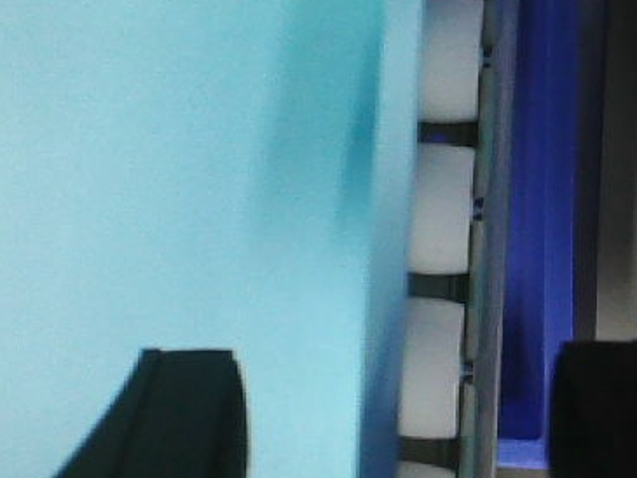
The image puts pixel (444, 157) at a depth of 7.8 inches.
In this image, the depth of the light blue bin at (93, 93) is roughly 8.5 inches.
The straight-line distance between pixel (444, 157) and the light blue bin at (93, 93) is 3.5 inches.
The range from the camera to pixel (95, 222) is 8.6 inches.
